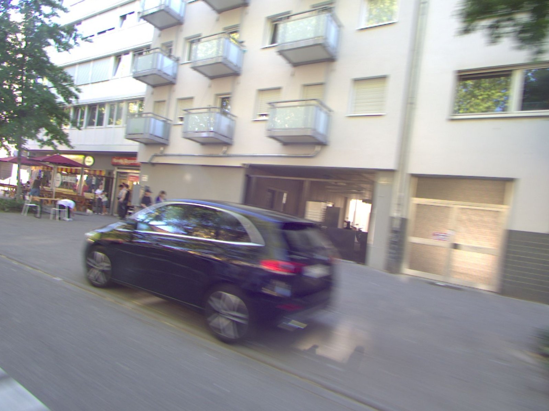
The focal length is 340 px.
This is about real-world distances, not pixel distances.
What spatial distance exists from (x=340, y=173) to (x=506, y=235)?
5.50m

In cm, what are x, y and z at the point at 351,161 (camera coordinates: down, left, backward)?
(-136, -249, -1094)

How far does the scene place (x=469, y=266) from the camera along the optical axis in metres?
9.48

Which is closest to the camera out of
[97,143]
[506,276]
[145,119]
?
[506,276]

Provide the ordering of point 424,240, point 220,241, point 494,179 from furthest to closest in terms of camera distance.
point 424,240
point 494,179
point 220,241

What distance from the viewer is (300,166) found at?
1200cm

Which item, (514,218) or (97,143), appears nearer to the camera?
(514,218)

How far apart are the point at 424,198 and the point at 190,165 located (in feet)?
32.1

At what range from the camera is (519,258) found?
28.1ft

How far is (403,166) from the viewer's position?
10.1 meters

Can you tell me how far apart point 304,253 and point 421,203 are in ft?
24.8

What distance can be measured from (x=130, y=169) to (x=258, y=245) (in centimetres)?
1764

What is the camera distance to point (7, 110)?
13932mm

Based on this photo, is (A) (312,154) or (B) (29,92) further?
(B) (29,92)

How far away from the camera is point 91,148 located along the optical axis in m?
19.8

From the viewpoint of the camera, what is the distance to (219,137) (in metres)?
13.1

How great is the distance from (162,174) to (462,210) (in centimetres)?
1271

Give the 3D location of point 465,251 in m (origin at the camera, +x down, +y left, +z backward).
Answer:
(1.27, -5.38, -9.57)

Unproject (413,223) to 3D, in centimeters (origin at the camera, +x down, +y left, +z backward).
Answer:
(52, -425, -1037)

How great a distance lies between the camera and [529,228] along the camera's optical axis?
8.52 meters

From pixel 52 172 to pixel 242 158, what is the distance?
18.3 m

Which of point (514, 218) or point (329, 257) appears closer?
point (329, 257)

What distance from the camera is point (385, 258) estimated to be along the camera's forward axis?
10.3 metres
